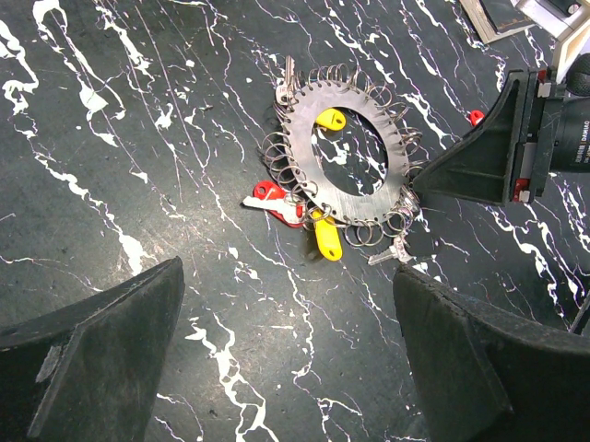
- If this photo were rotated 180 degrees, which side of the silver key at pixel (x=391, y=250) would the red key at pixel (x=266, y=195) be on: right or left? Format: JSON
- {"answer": "right"}
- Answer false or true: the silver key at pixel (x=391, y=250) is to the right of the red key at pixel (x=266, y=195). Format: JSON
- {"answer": "true"}
